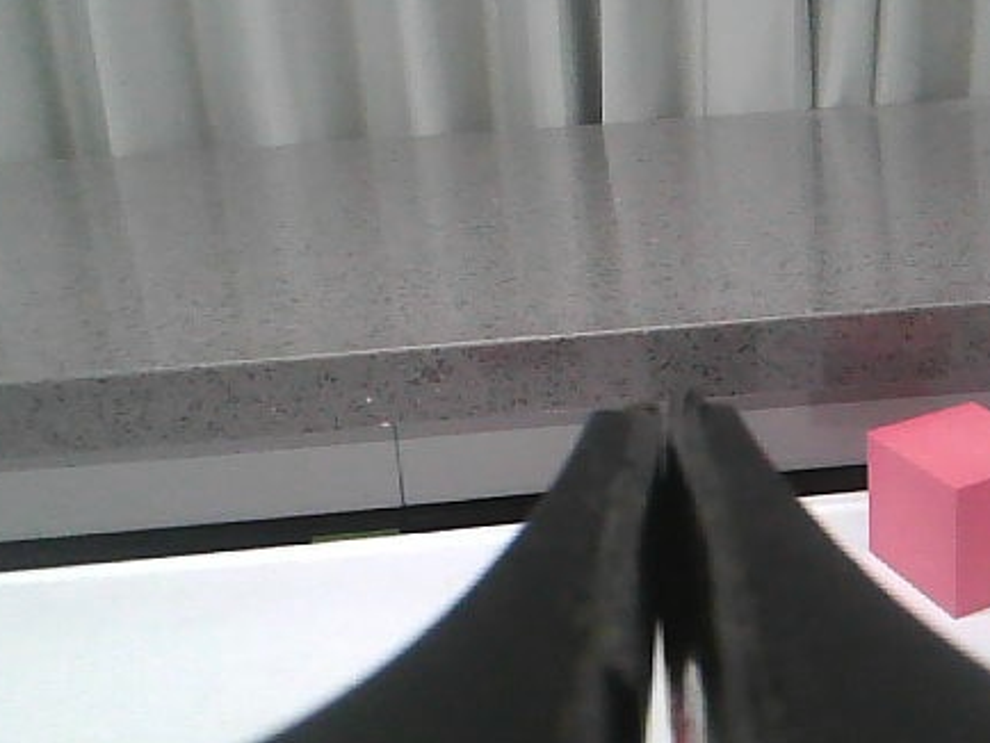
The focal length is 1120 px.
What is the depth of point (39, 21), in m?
1.132
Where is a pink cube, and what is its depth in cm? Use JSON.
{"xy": [966, 486], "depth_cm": 44.5}
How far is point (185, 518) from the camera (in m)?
0.543
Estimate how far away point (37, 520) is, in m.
0.536
